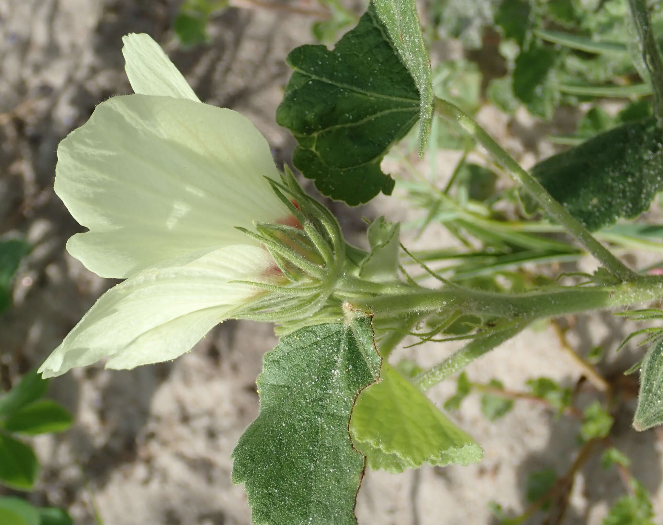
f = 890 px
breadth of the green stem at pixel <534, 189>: 0.002 meters
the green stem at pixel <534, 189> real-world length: 0.042 meters
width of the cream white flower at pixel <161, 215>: 0.042 meters
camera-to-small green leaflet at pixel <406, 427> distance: 0.132 meters
